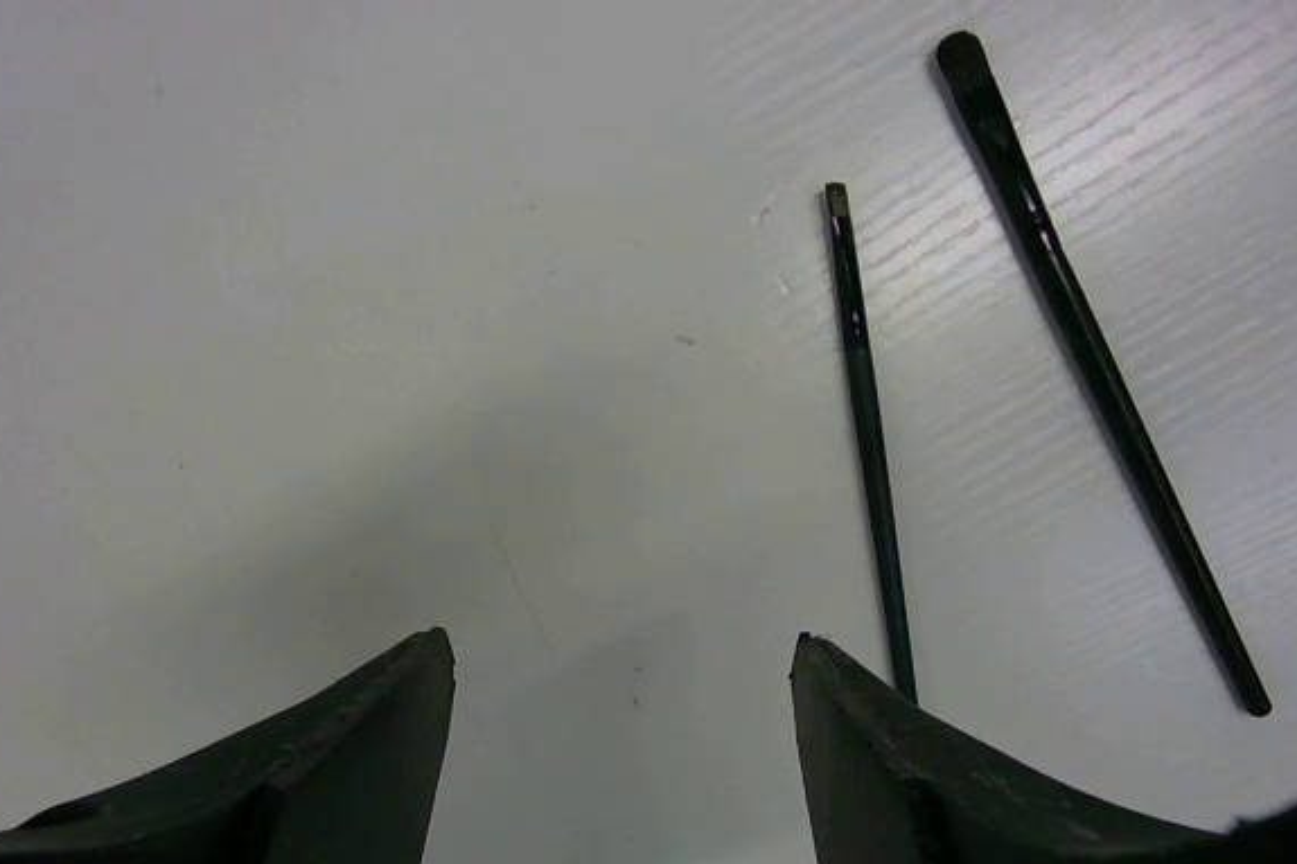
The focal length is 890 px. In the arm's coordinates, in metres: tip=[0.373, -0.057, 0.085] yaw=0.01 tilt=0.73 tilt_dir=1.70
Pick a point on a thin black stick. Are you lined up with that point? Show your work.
Thin black stick: pixel (959, 55)
Spot straight below the gripper: (665, 571)
Offset right in the picture ~ 0.067 m
Offset up in the picture ~ 0.117 m
Picture right, in the arm's axes = (cos(yaw), sin(yaw)) = (cos(0.01), sin(0.01)) = (1.000, 0.010)
Picture up, in the arm's axes = (-sin(yaw), cos(yaw)) = (-0.010, 1.000)
Move = offset right * picture right + offset up * picture up = 0.067 * (1.000, 0.010) + 0.117 * (-0.010, 1.000) = (0.066, 0.118) m
Target = tip + move = (0.373, -0.057) + (0.066, 0.118) = (0.439, 0.061) m
Distance to move = sqrt(0.066**2 + 0.118**2) = 0.135 m
Lined up (within 0.02 m)? 0.135 >= 0.02, so no
